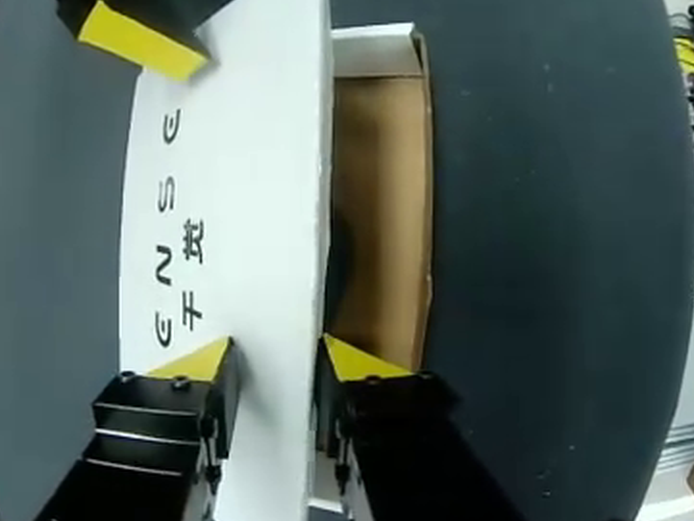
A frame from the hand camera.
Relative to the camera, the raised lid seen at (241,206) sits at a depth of 0.12 metres.
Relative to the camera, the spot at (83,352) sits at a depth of 0.26 metres.
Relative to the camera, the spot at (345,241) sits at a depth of 0.19 metres.
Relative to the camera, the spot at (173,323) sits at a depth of 0.14 metres.
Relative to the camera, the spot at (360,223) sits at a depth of 0.18 metres.
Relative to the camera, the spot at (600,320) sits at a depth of 0.16 metres.
